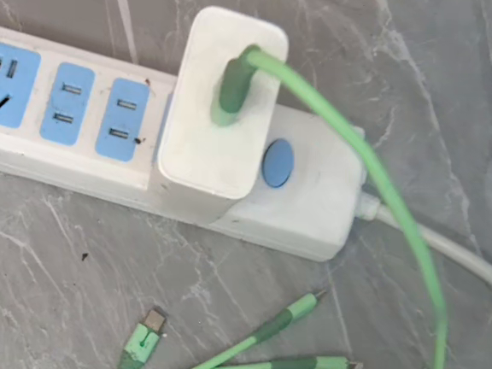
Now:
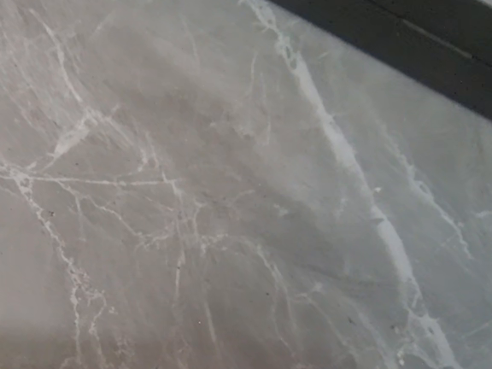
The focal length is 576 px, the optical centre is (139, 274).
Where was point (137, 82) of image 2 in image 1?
out of view
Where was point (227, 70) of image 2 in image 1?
out of view
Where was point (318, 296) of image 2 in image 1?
[325, 13]
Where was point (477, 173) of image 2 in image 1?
out of view
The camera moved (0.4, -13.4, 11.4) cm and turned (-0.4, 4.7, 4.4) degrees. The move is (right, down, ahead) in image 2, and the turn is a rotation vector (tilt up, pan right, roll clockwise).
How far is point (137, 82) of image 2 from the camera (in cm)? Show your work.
Match in image 1: out of view, so can't triangulate
Depth by eye ≈ 18.3 cm
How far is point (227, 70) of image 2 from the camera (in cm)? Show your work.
Match in image 1: out of view, so can't triangulate
Depth by eye ≈ 18.7 cm
